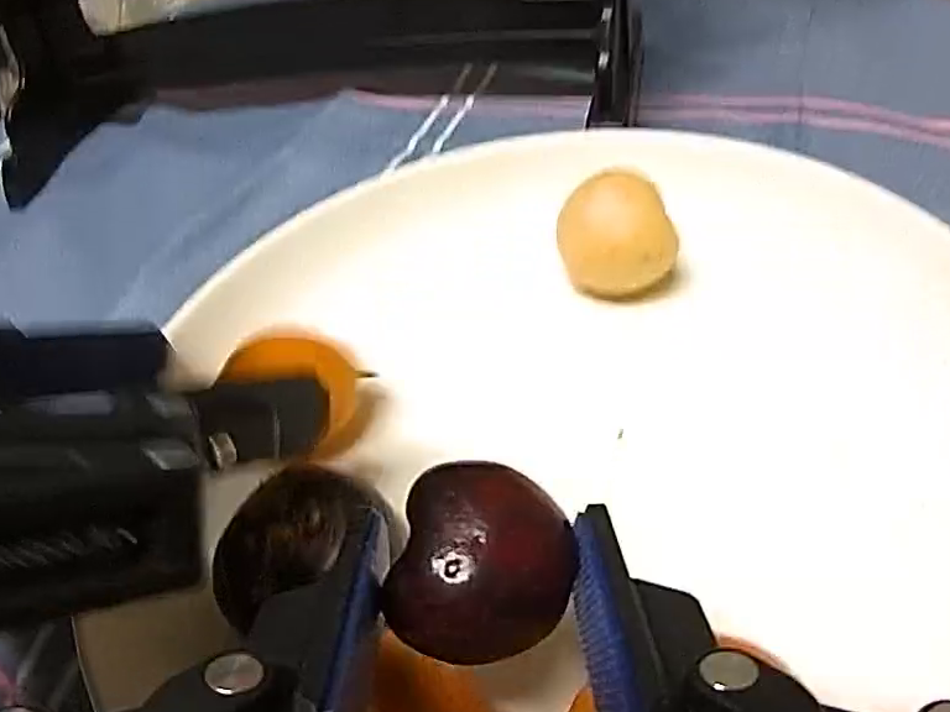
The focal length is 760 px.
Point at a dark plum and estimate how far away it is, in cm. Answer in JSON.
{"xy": [479, 563], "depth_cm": 10.9}
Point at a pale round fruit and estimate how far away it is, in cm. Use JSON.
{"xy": [615, 235], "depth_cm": 22.3}
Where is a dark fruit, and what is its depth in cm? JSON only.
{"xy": [285, 538], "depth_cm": 15.5}
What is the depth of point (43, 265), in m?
0.309
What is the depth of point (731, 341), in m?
0.219
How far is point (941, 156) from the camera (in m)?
0.260
